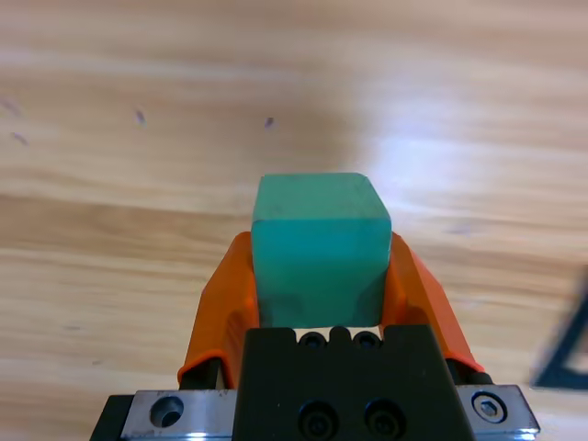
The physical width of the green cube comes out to 41 mm.
